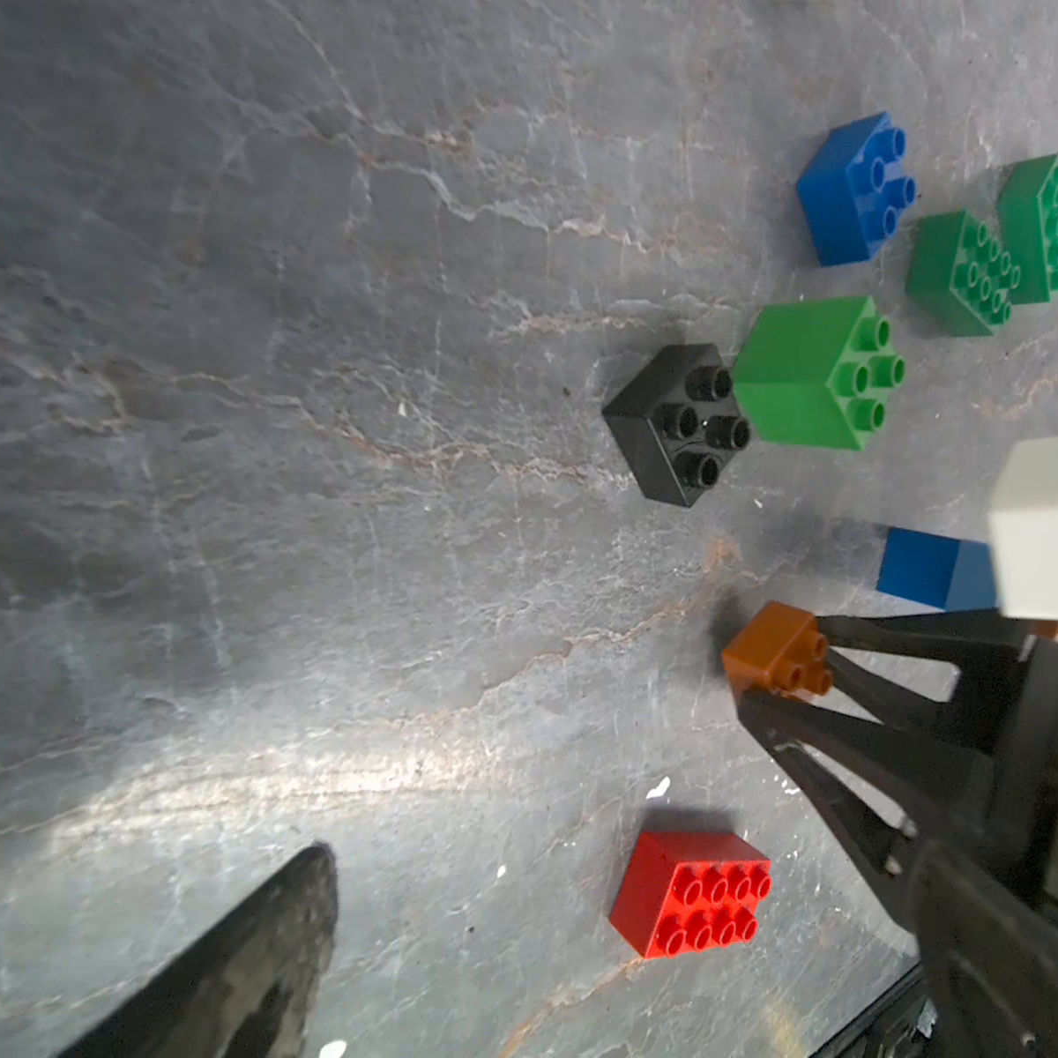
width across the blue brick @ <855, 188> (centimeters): 3.8
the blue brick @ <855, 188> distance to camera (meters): 0.194
